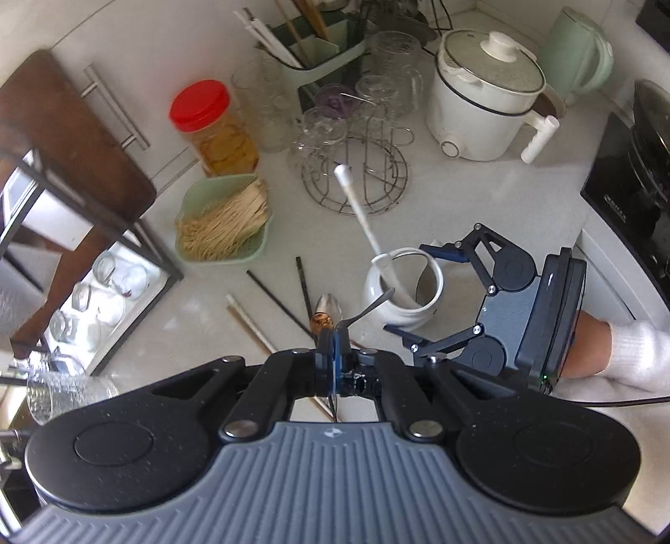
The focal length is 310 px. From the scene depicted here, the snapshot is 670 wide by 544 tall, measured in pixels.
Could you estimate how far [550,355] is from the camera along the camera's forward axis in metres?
0.165

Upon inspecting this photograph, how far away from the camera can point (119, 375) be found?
1.318ft

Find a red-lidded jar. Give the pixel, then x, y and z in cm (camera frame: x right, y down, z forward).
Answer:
(214, 126), at (-16.7, -19.1, 38.2)

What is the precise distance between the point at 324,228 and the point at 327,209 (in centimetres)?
3.3

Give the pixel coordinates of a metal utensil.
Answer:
[369,310]

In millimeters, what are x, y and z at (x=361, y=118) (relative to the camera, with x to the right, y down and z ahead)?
(41, -219, 436)

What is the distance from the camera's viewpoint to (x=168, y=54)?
322 mm

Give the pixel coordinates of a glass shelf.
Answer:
(96, 301)

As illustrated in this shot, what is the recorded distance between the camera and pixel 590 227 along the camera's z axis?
449 mm

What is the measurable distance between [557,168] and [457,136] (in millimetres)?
255

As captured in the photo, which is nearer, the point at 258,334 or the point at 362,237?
the point at 258,334

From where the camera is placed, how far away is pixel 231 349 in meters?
0.415

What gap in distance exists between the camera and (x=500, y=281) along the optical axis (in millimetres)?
261

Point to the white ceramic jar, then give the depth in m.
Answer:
(402, 293), 0.326 m

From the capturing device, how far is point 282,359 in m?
0.099

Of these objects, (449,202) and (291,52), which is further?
(449,202)

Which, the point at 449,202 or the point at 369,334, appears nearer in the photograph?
the point at 369,334

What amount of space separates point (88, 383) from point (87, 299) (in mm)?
132

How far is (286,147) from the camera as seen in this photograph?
520mm

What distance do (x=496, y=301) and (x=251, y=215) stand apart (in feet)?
1.008

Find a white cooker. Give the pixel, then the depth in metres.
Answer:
[486,105], 0.370 metres

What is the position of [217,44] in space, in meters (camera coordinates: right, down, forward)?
(-0.178, -0.335, 0.368)

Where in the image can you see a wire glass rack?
(356,168)
